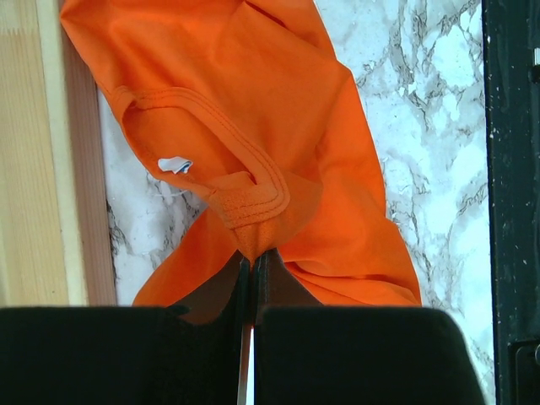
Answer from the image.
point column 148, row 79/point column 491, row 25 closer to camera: Point column 148, row 79
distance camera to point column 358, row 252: 26.7 cm
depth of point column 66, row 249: 25.9 cm
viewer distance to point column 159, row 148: 23.2 cm
